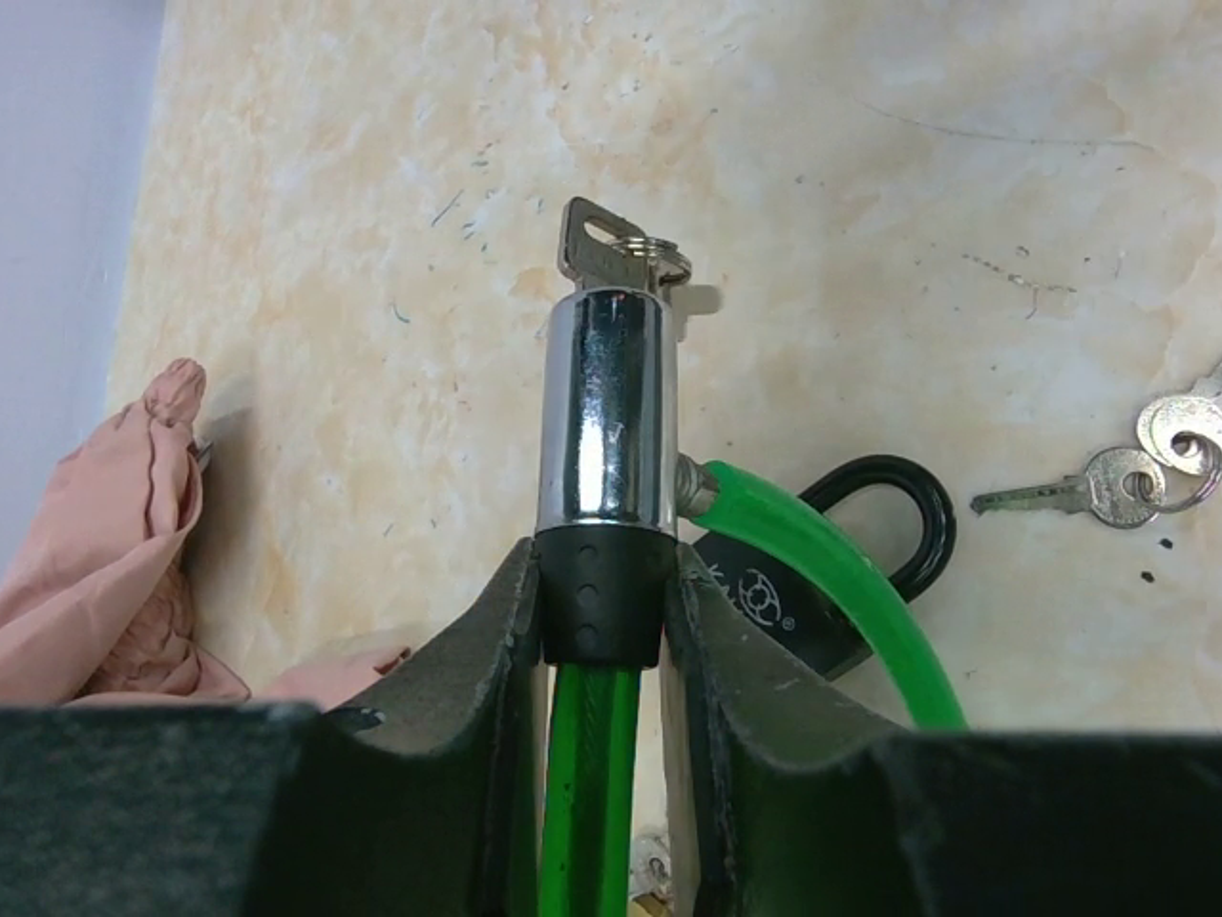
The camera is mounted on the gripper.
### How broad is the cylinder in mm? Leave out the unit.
20

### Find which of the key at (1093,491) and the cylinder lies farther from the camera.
key

